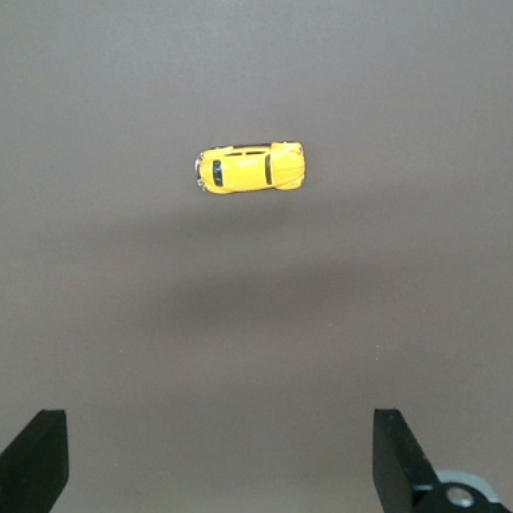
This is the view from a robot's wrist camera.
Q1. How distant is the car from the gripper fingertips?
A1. I estimate 35.9 cm.

